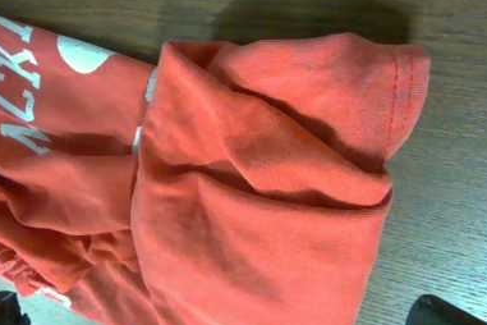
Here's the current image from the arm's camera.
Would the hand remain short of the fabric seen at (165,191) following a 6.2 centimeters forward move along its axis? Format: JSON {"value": true}
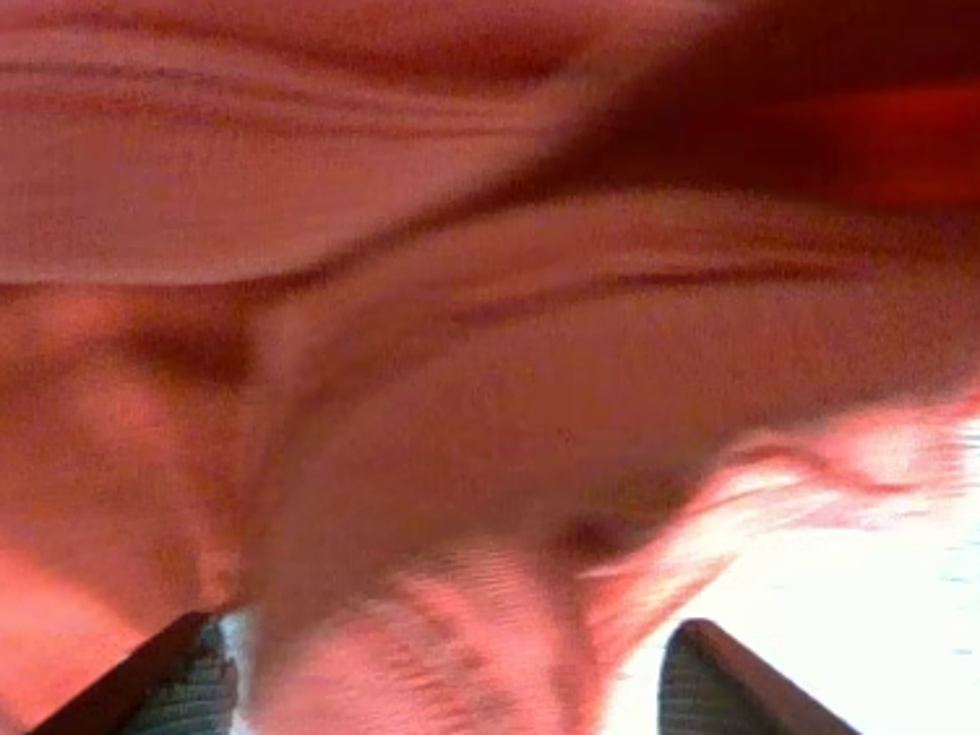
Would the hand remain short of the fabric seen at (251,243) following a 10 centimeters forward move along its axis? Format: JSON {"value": false}
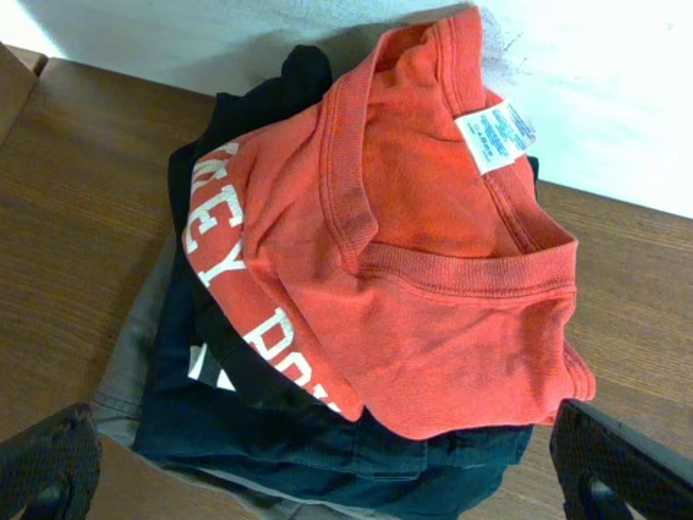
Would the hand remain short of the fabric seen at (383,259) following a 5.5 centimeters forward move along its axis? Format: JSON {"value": true}
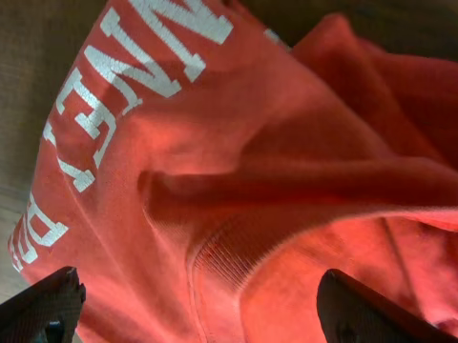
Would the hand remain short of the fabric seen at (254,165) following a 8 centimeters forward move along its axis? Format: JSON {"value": false}
